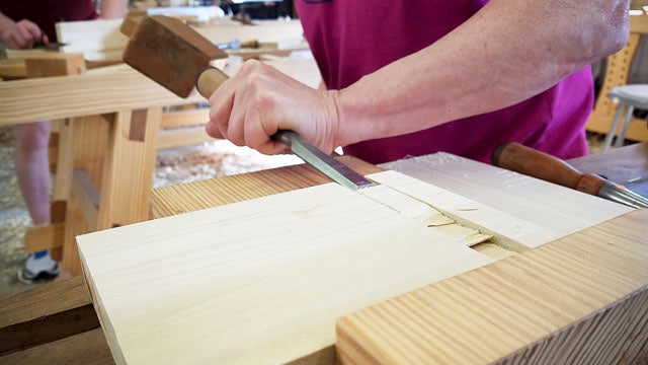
Estimate the true distance between the sneaker at column 38, row 268 and the point at column 326, row 9. Answer: As the crow flies, the sneaker at column 38, row 268 to the point at column 326, row 9 is 1.74 metres.
The sneaker at column 38, row 268 is it farther from camera than the point at column 363, row 232? Reply YES or NO. Answer: YES
Can you tell me which is farther away, the point at column 107, row 31 or the point at column 336, row 17? Answer: Of the two, the point at column 107, row 31 and the point at column 336, row 17, the farther is the point at column 107, row 31.
Quick one: depth of the point at column 326, row 9? Answer: From where the picture was taken, the point at column 326, row 9 is about 1.50 metres away.
What's the spatial distance between the point at column 363, row 232 and the point at column 336, row 17? Answer: From the point at column 363, row 232 to the point at column 336, row 17 it is 0.83 metres.
